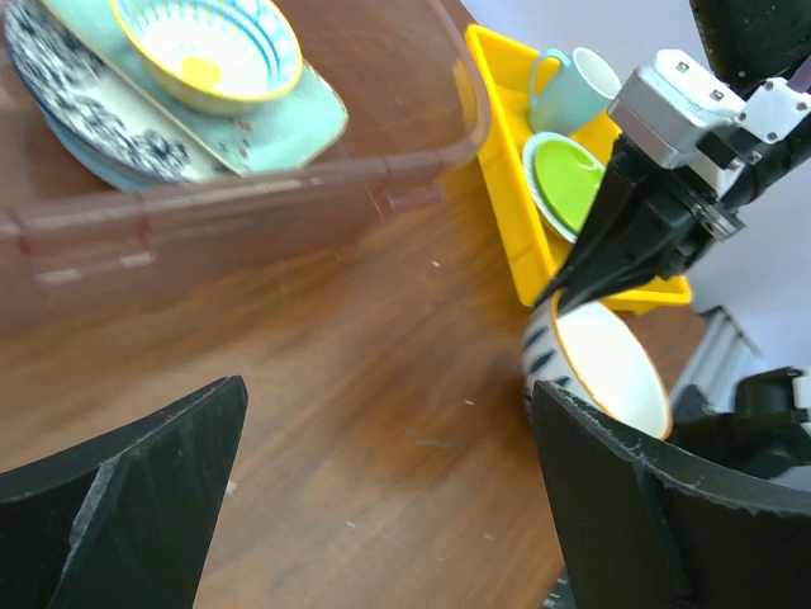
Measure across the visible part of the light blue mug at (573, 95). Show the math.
Physical size ≈ 10.1 cm
Edges: (572, 132), (576, 49)
Apparent size = sqrt((576 - 572)^2 + (132 - 49)^2) = 83 px
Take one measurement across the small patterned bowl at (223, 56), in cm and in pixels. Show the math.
Physical size ≈ 11.1 cm
Edges: (142, 58), (302, 58)
Apparent size = 302 - 142 = 160 px
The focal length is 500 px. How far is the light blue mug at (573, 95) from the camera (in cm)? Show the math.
Depth = focal length * physical size / apparent size = 500 * 10.1 / 83 = 60.8 cm
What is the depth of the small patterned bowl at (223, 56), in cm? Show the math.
Depth = focal length * physical size / apparent size = 500 * 11.1 / 160 = 34.7 cm
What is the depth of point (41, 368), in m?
0.297
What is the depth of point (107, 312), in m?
0.328
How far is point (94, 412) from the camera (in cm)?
30.1
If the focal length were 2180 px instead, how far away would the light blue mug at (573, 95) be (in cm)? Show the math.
Depth = focal length * physical size / apparent size = 2180 * 10.1 / 83 = 265.3 cm
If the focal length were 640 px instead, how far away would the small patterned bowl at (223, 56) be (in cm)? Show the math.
Depth = focal length * physical size / apparent size = 640 * 11.1 / 160 = 44.4 cm
